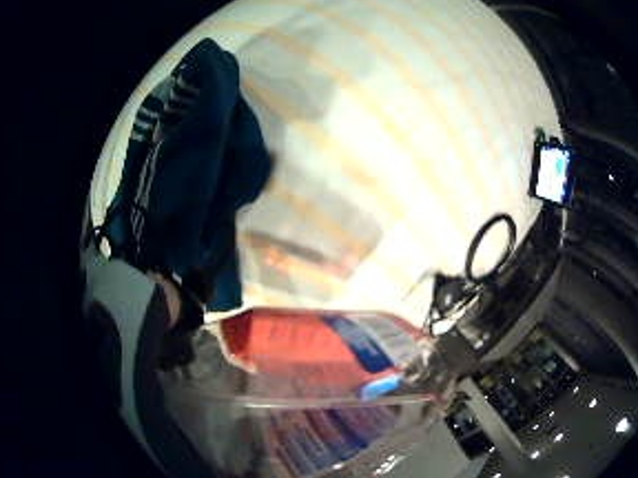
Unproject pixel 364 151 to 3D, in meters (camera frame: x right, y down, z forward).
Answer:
(0.043, -0.092, 0.171)

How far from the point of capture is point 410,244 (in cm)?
20.8

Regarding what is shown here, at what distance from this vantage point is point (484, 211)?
18.7 cm

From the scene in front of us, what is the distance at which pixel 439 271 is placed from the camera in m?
0.22

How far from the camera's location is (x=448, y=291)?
0.22 m

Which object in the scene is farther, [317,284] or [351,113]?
[317,284]

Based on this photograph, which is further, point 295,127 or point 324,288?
point 324,288

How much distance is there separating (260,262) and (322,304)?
10.4 cm

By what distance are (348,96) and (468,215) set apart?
0.717 ft

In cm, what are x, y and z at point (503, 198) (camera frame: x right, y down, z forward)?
(28.4, -7.5, 17.6)

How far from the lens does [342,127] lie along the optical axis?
16.2 centimetres

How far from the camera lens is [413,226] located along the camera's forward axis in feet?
0.66

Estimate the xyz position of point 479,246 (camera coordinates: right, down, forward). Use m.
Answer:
(0.256, 0.009, 0.213)

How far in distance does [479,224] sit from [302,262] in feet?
0.86

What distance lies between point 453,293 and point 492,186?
185mm

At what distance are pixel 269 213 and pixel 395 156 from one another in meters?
0.15

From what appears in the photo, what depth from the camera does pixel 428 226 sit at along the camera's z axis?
0.20m

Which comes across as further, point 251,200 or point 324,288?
point 324,288

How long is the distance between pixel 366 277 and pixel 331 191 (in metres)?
0.12

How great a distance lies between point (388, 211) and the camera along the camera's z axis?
0.637 feet

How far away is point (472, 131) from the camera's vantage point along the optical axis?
14.7 cm
